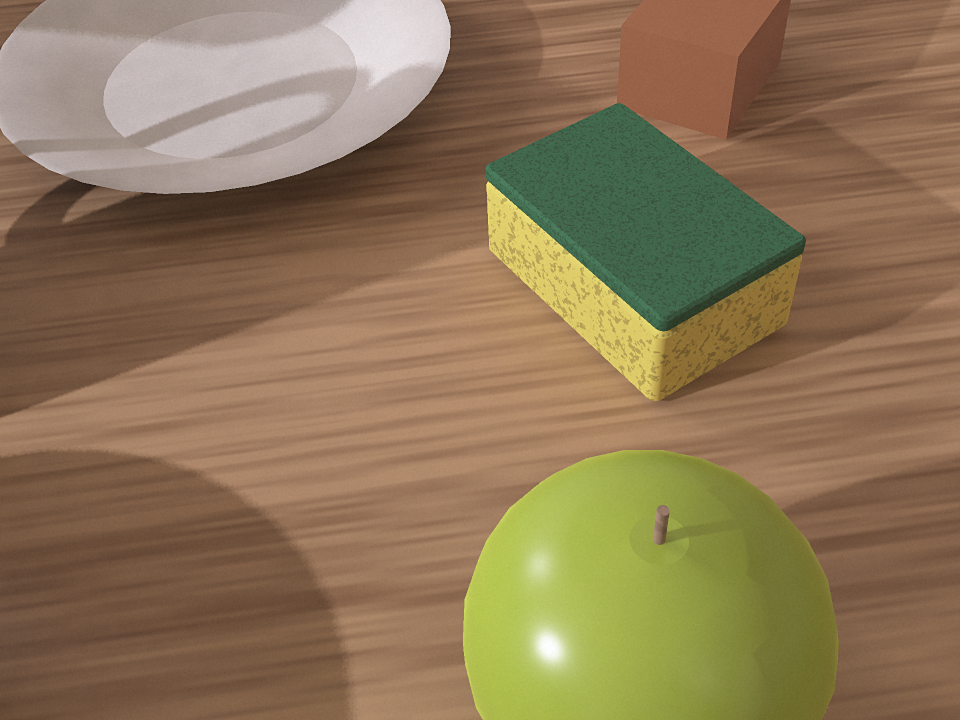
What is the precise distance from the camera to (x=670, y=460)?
24.9 cm

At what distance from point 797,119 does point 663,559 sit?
26.7 centimetres

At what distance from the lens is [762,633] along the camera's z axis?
0.726ft

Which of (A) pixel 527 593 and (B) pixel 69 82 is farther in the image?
(B) pixel 69 82

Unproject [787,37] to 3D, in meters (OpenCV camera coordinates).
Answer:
(0.128, -0.135, 0.479)

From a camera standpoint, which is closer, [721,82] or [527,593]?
[527,593]

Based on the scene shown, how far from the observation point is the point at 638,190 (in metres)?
0.359

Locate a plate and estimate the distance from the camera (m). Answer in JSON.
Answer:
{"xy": [212, 86], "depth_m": 0.465}

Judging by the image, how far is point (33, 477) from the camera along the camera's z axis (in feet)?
1.116

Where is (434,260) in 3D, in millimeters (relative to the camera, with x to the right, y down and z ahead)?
(-16, -34, 396)

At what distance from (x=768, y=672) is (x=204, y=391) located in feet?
0.674

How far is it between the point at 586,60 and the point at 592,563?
0.973 feet

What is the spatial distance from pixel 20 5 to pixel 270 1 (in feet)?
0.388

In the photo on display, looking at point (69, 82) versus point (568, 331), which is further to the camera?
point (69, 82)

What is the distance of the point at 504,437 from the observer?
0.343 meters

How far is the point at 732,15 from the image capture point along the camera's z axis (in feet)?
1.396

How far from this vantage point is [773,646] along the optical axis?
0.728 feet

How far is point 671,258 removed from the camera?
0.337 meters

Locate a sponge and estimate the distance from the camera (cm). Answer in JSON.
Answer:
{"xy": [642, 248], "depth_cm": 34.1}
